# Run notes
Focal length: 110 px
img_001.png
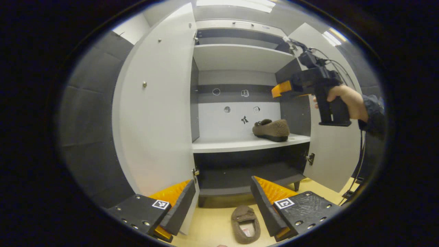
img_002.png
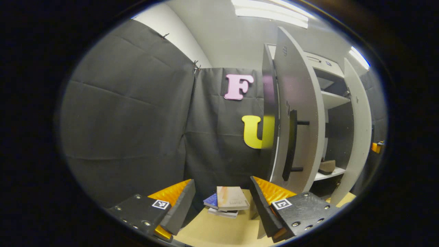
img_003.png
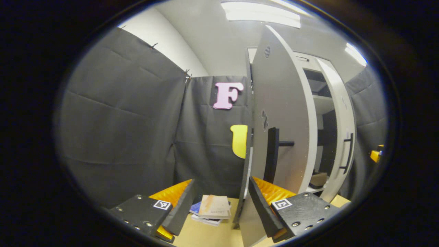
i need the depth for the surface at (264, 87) 26.8 cm
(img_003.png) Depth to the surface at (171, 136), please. 96.1 cm
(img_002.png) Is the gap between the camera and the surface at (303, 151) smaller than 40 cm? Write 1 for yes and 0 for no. 1
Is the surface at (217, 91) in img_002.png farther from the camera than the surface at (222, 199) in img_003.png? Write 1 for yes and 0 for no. 1
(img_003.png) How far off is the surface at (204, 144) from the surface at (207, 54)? 245.6 cm
